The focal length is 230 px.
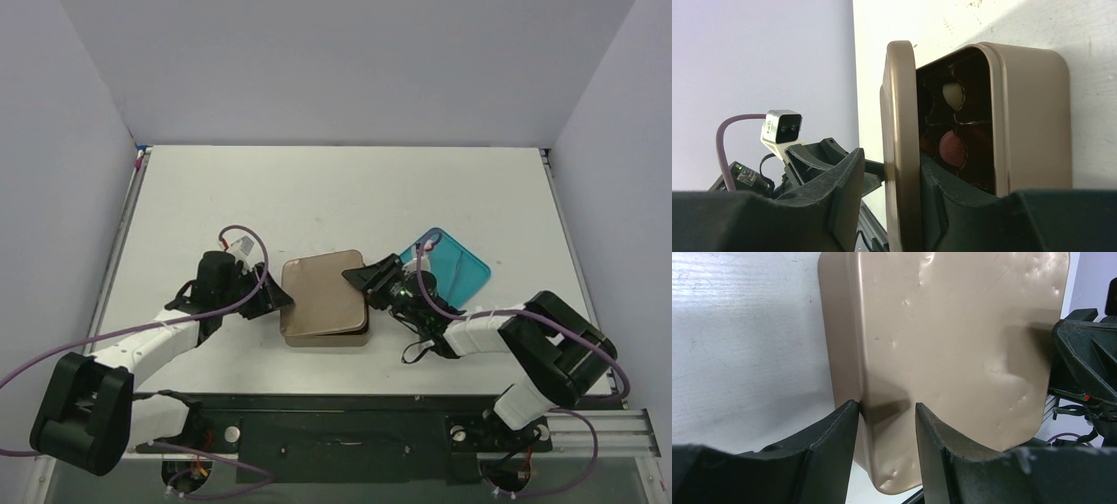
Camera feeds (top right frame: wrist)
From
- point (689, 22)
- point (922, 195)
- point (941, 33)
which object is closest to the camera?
point (922, 195)

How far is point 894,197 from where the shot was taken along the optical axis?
0.122 meters

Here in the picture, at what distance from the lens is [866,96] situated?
59.4 cm

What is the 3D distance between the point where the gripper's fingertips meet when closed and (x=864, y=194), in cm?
12.9

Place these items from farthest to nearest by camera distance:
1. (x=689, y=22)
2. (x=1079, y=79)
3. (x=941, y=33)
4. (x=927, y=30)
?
(x=689, y=22) → (x=927, y=30) → (x=941, y=33) → (x=1079, y=79)

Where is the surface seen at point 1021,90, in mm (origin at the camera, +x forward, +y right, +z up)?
(125, 72, 19)

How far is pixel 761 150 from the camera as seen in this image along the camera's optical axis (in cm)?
64.7

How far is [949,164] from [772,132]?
0.772 ft

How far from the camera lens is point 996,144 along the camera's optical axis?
12.3cm

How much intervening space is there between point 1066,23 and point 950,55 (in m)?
0.072

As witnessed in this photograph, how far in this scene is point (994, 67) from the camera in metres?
0.122

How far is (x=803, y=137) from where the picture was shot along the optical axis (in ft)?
2.254

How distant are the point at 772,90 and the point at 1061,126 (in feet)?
2.286

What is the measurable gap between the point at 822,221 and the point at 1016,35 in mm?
184

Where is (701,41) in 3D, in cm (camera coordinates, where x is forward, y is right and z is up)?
(59.7, -50.8, 22.4)

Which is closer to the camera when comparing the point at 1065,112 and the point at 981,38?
the point at 1065,112

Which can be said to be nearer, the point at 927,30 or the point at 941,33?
the point at 941,33

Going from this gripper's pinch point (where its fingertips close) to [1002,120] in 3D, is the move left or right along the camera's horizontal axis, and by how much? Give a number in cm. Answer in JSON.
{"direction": "right", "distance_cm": 6.2}

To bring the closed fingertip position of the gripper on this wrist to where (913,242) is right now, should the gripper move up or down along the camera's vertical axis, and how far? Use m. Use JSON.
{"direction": "down", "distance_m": 0.039}

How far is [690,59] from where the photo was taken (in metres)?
0.590

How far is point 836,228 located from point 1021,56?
0.131 m

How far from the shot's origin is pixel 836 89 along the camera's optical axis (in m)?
0.722

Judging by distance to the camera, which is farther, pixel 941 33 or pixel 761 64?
pixel 761 64

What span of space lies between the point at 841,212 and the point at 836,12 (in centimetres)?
76.7

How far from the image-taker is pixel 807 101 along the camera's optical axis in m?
0.691

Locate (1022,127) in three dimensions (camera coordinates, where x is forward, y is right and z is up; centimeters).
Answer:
(12.6, 7.2, -0.1)

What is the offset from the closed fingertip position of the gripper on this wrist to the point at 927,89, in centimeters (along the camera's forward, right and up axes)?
(6.1, 3.5, 5.1)
